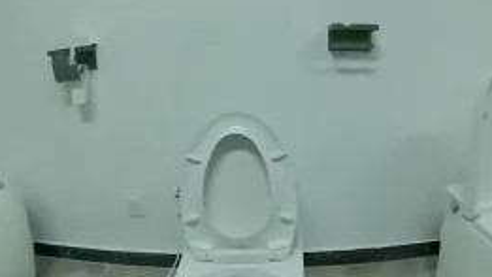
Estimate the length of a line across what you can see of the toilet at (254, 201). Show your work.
Real size ≈ 34.4 cm
Edges: (182, 207), (297, 199)
Size in the image = √((297 − 182)² + (207 − 199)²) = 115 px
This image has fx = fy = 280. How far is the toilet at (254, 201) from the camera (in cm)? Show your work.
Depth = focal length × real size ÷ size in the image = 280 × 34.4 ÷ 115 = 83.8 cm
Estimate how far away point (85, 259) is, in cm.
131.8
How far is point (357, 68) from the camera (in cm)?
106.5
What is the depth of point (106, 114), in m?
1.12
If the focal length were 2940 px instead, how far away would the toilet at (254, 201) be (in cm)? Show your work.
Depth = focal length × real size ÷ size in the image = 2940 × 34.4 ÷ 115 = 879.4 cm
